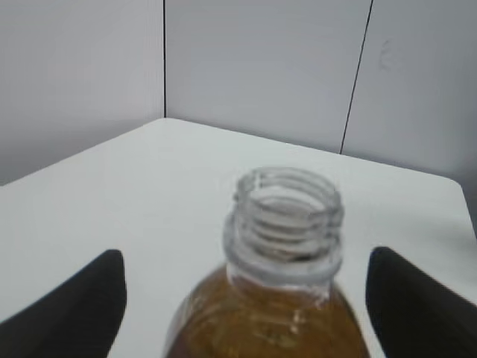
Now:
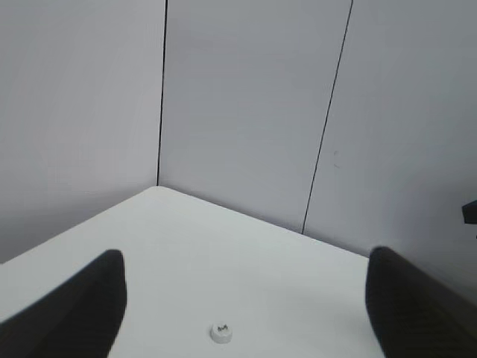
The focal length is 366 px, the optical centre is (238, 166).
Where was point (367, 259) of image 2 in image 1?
[420, 175]
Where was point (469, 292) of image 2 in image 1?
out of view
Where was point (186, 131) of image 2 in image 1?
[193, 45]
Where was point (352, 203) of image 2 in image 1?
[403, 109]
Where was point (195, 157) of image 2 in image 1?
[205, 78]
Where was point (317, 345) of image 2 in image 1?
hidden
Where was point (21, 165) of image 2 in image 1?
out of view
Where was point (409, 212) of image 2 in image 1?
[475, 112]
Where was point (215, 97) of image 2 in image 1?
out of view
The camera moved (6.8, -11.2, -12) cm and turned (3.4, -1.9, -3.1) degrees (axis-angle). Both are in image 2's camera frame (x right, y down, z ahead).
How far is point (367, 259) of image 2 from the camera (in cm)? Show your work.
In image 1: (420, 175)
Lens distortion: small
Without the rotation = (420, 175) rotated by (-3.4, 1.9, 3.1) degrees = (435, 208)
Shift in x = 435 - 367 = 68 px
Pixels from centre = 435 - 238 = 197 px
Depth = (focal length × move right - pixels from centre × move ahead) / shift = (366 × 6.8 - 197 × (-12)) / 68 = (2488.8 - (-2364)) / 68 = 4852.8 / 68 = 71.4 cm
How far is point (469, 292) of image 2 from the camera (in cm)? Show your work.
In image 1: out of view, so can't triangulate
Depth by eye ≈ 65.9 cm
